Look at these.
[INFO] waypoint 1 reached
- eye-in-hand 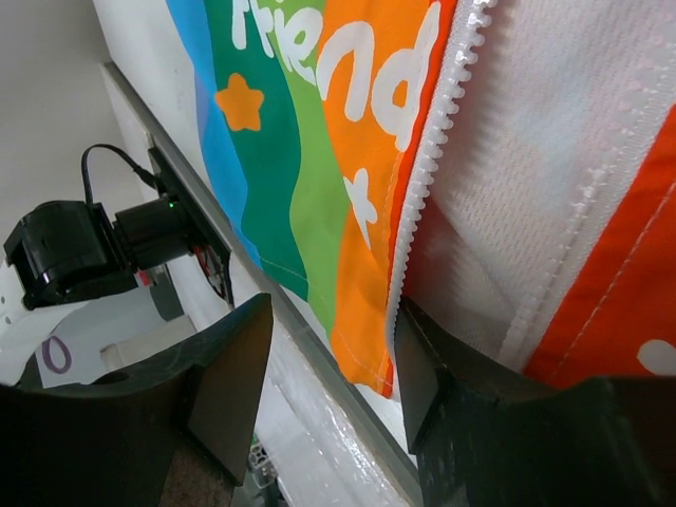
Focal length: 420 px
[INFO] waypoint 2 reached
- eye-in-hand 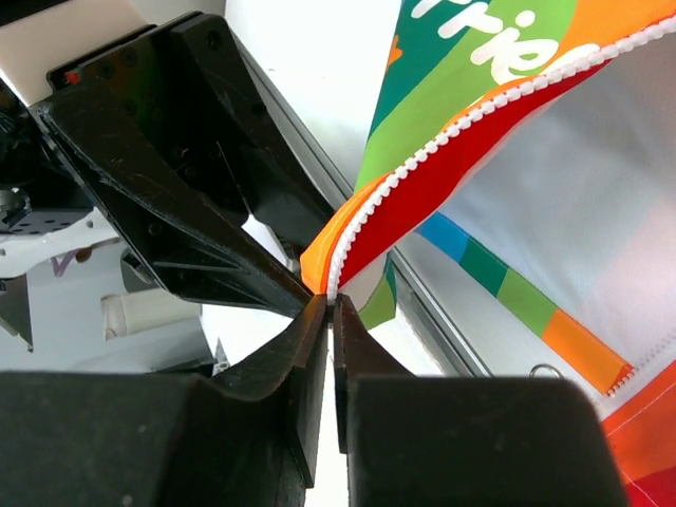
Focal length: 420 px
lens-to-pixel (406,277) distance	12.4 inches
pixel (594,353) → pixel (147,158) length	8.5 inches
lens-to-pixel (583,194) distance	7.6 inches
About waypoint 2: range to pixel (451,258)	10.7 inches
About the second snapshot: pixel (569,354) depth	8.3 inches
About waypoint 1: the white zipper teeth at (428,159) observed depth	4.0 inches
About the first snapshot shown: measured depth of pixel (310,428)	14.4 inches
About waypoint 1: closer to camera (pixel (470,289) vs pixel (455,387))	pixel (455,387)
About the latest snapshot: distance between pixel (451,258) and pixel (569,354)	3.5 inches
